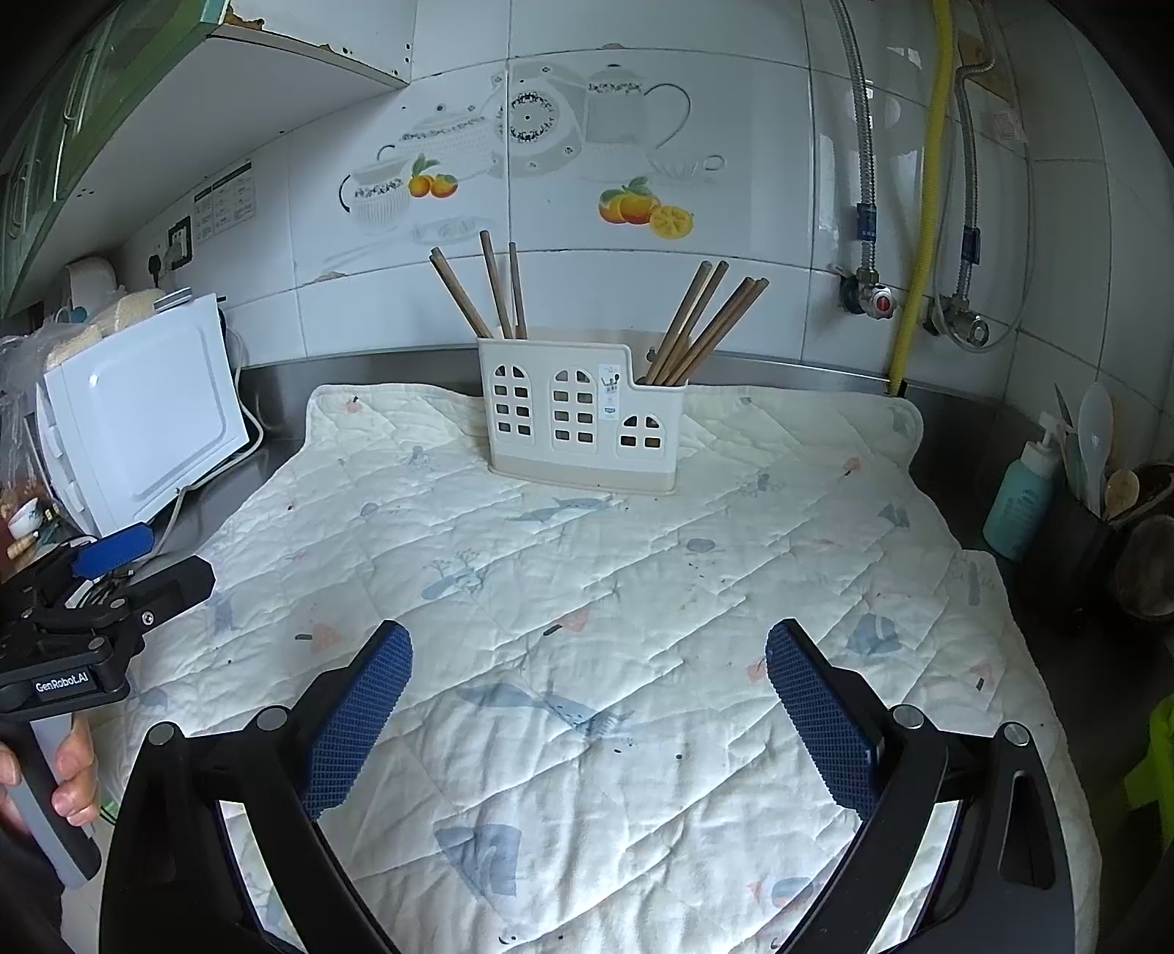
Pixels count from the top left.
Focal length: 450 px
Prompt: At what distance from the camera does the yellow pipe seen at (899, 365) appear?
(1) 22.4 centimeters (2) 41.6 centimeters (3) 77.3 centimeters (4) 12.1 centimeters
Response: (2)

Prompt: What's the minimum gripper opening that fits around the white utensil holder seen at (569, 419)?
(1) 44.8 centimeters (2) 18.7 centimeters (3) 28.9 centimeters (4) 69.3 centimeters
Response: (2)

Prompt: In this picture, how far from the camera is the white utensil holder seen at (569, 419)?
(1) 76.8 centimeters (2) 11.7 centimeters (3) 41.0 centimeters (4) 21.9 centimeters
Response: (3)

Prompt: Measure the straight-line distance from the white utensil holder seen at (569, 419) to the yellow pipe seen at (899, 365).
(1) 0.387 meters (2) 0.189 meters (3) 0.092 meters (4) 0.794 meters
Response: (1)

